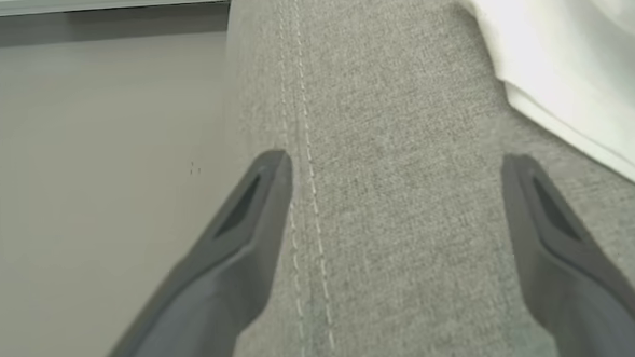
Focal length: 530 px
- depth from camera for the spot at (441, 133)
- The camera is 14.4 cm from the spot at (441, 133).
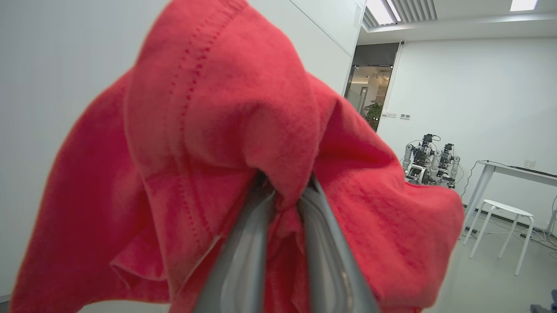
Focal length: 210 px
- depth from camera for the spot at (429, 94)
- The camera is 339.2 cm from the spot at (429, 94).
